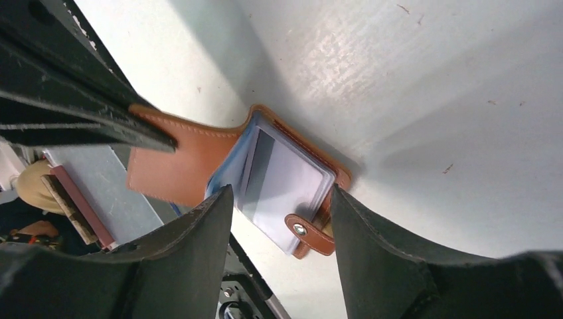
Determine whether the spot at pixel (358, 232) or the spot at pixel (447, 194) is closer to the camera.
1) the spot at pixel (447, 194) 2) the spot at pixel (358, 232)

2

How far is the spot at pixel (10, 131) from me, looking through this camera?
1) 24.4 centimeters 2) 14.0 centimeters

2

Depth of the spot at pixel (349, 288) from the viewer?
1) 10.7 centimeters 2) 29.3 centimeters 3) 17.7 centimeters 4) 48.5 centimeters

1

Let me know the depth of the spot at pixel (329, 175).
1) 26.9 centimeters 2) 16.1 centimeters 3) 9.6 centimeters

2

